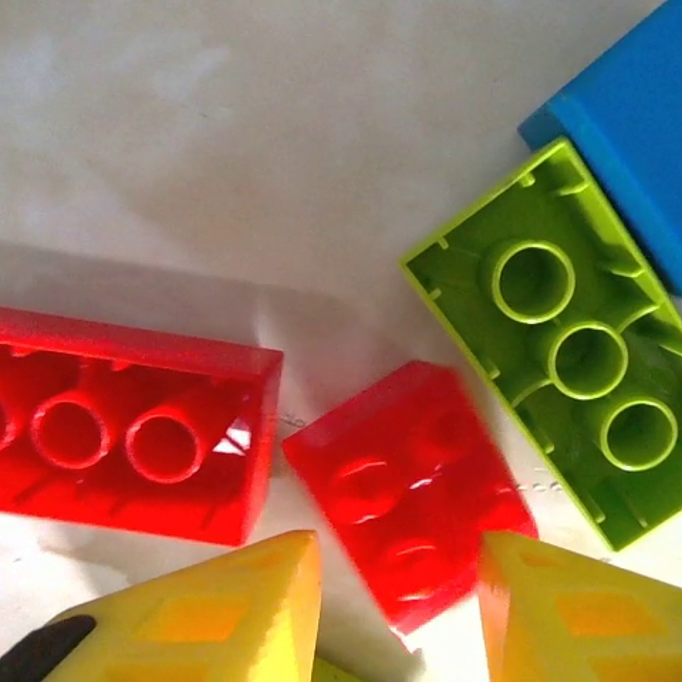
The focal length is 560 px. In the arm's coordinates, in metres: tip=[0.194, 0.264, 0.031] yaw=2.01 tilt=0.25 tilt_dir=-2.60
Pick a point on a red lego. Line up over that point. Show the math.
Red lego: pixel (404, 469)
Going straight down, the gripper lands at: (401, 527)
Error right in the image ≈ 0.001 m
Error up in the image ≈ 0.011 m
Image right, in the arm's axes = (cos(yaw), sin(yaw)) = (cos(2.01), sin(2.01)) = (-0.425, 0.905)
Image up, in the arm's axes = (-sin(yaw), cos(yaw)) = (-0.905, -0.425)
Move = error right × image right + error up × image up = 0.001 × (-0.425, 0.905) + 0.011 × (-0.905, -0.425) = (-0.010, -0.004) m
Target = tip + move = (0.194, 0.264) + (-0.010, -0.004) = (0.184, 0.260) m
Length of the move = √((-0.010)² + (-0.004)²) = 0.011 m
Lined up before the move (within 0.02 m)? 0.011 < 0.02, so yes
